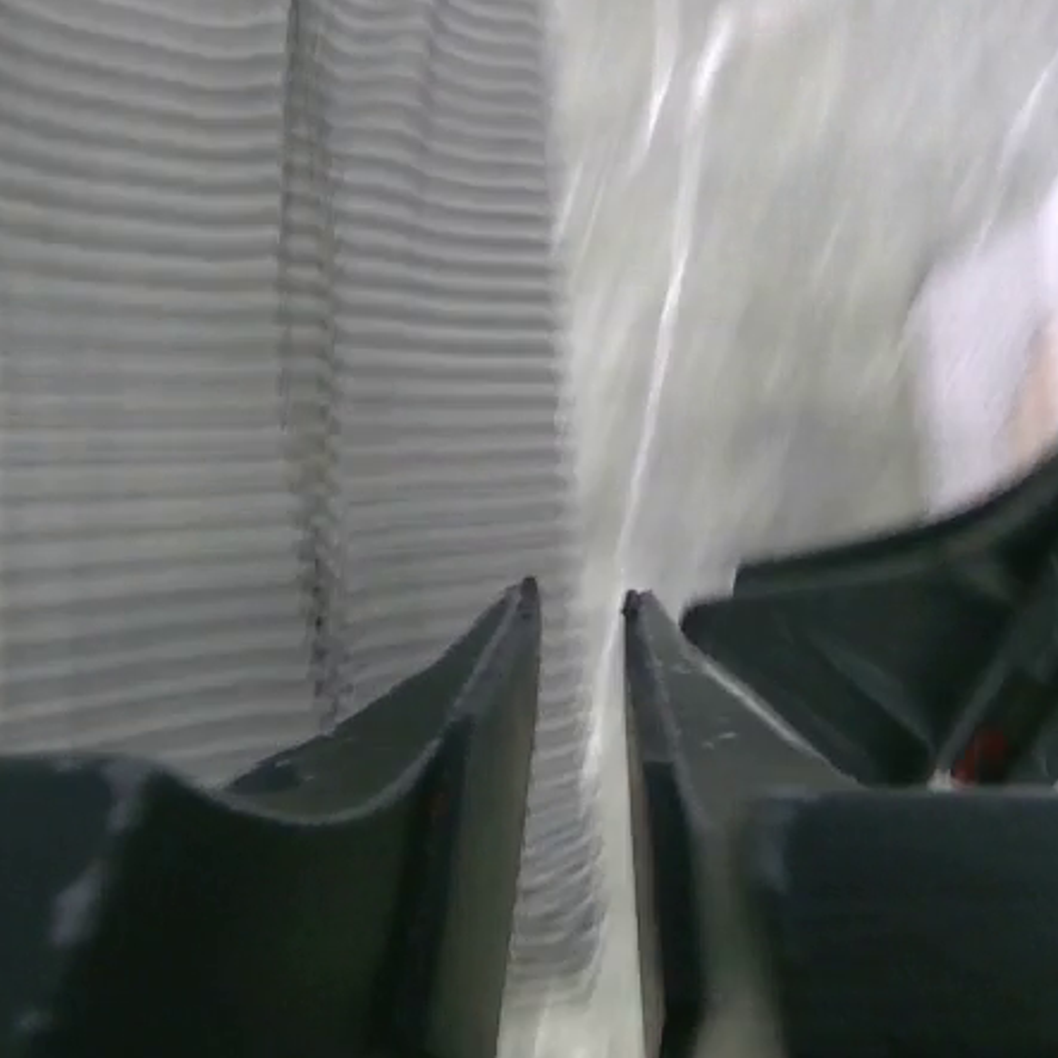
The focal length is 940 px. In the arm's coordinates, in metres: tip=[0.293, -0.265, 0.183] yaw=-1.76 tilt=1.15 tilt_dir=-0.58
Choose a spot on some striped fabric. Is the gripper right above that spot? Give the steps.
Striped fabric: pixel (230, 395)
Spot straight below the gripper: (234, 606)
Offset right in the picture ≈ -0.006 m
Offset up in the picture ≈ 0.064 m
Picture right, in the arm's axes = (cos(yaw), sin(yaw)) = (cos(-1.76), sin(-1.76)) = (-0.188, -0.982)
Picture up, in the arm's axes = (-sin(yaw), cos(yaw)) = (0.982, -0.188)
Move = offset right × picture right + offset up × picture up = -0.006 × (-0.188, -0.982) + 0.064 × (0.982, -0.188) = (0.064, -0.006) m
Target = tip + move = (0.293, -0.265) + (0.064, -0.006) = (0.357, -0.271) m
Distance to move = √(0.064² + (-0.006)²) = 0.064 m
Lined up (within 0.02 m)? 0.064 ≥ 0.02, so no
